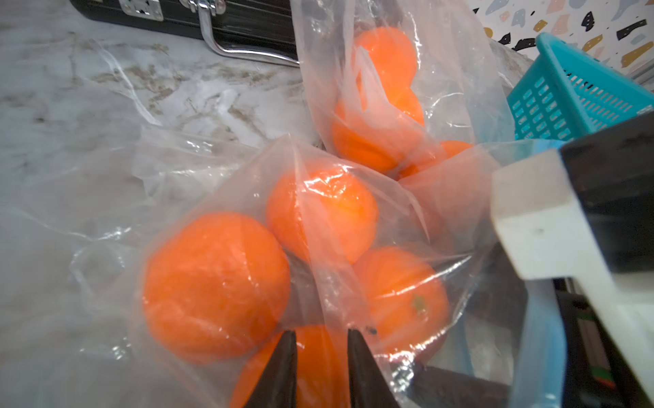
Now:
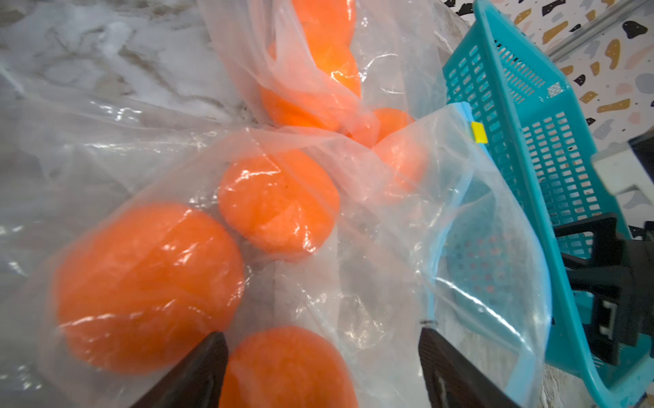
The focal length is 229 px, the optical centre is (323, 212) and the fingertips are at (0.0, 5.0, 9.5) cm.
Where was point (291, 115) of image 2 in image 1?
[364, 149]
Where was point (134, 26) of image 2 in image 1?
[239, 90]
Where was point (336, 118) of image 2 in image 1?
[403, 151]
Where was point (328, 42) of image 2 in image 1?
[398, 89]
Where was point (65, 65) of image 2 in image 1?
[194, 122]
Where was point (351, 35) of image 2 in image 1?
[419, 81]
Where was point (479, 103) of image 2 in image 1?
[551, 131]
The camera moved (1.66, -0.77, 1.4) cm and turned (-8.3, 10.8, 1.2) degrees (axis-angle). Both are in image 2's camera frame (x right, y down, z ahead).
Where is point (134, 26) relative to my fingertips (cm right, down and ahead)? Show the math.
Match in image 1: (239, 90)
Lens distortion: small
With the camera's turn undone = (239, 90) rotated by (8.3, -10.8, -1.2) degrees = (170, 30)
Disparity in x = 170 − 134 = 36 px
Pixels from centre = 170 − 323 = -153 px
Depth = (focal length × move right − pixels from centre × move ahead) / disparity = (229 × 1.66 − (-153) × 1.4) / 36 = (380.14 − (-214.2)) / 36 = 594.34 / 36 = 16.5 cm
Right of the camera ≈ -13.6 cm
Down from the camera ≈ -12.6 cm
From the fingertips = (right, down, depth) − fingertips = (-13.6, -12.6, 16.5) − (0.0, 5.0, 9.5) = (-13.6, -17.6, 7.0) cm
Between the fingers? no
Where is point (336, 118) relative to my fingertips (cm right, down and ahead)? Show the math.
Match in image 1: (403, 151)
Lens distortion: small
With the camera's turn undone = (403, 151) rotated by (8.3, -10.8, -1.2) degrees = (358, 116)
Disparity in x = 358 − 336 = 22 px
Pixels from centre = 358 − 323 = 35 px
Depth = (focal length × move right − pixels from centre × move ahead) / disparity = (229 × 1.66 − 35 × 1.4) / 22 = (380.14 − 49) / 22 = 331.14 / 22 = 15.1 cm
Right of the camera ≈ 0.9 cm
Down from the camera ≈ -5.7 cm
From the fingertips = (right, down, depth) − fingertips = (0.9, -5.7, 15.1) − (0.0, 5.0, 9.5) = (0.9, -10.7, 5.6) cm
Between the fingers? no
